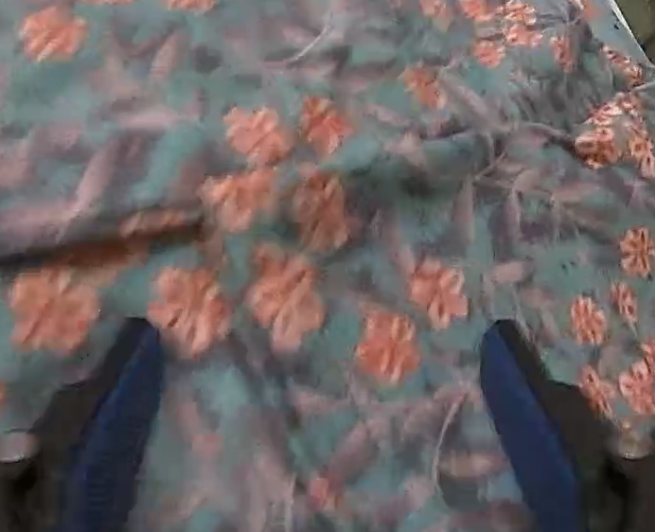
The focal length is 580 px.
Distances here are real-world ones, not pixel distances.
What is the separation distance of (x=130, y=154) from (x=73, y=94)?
0.02m

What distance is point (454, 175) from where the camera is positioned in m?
0.17

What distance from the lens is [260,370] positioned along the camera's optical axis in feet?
0.40

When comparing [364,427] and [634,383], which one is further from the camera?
[634,383]

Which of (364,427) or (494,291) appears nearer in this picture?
(364,427)

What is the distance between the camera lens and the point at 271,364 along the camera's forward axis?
123mm

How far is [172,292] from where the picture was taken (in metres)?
0.12

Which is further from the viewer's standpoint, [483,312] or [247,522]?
[483,312]

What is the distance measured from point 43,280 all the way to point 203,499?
53mm

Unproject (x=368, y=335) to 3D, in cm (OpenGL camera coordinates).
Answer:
(1.0, -1.6, -13.7)

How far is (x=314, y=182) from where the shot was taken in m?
0.15

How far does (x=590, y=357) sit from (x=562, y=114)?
0.347 ft

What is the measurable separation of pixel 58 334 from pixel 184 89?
0.233 feet

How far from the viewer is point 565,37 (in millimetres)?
237

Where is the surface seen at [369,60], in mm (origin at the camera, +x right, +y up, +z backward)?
(14, 66, -179)

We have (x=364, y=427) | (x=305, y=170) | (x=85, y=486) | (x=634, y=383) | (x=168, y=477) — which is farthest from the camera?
(x=634, y=383)

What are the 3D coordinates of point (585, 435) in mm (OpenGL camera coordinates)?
(40, -28, -82)

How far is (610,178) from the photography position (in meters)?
0.20

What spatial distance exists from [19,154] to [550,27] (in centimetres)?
22.6

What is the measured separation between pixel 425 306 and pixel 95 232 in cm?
8.2

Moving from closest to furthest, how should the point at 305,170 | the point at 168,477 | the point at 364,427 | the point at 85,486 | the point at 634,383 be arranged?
the point at 85,486 < the point at 168,477 < the point at 364,427 < the point at 305,170 < the point at 634,383

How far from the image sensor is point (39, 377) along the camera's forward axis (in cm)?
10.0

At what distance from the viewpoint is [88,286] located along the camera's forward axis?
11.1cm
